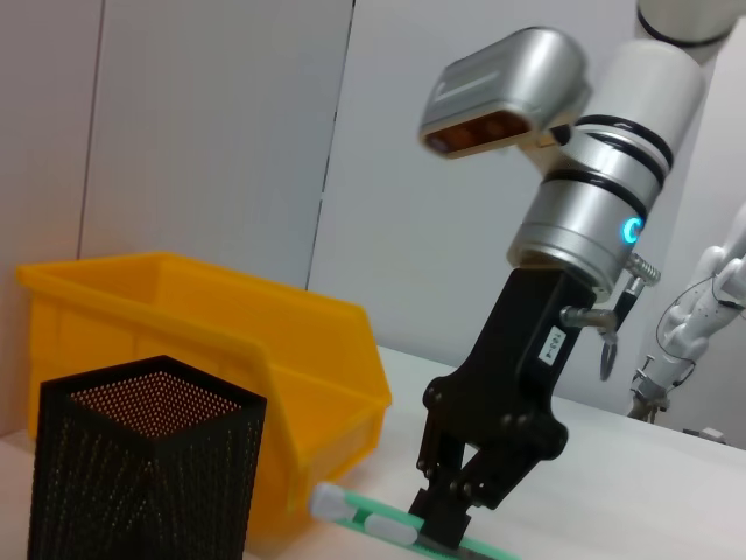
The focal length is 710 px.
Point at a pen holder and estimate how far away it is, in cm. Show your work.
Location: (146, 478)
Endpoints: (35, 453), (255, 469)
Span in pixels = √((255 - 35)² + (469 - 453)²) = 221 px
True span ≈ 9.6 cm
Depth = focal length × true span / span in pixels = 710 × 9.6 / 221 = 30.8 cm
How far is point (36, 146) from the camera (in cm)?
45.8
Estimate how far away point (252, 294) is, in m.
0.542
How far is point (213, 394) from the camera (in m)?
0.353
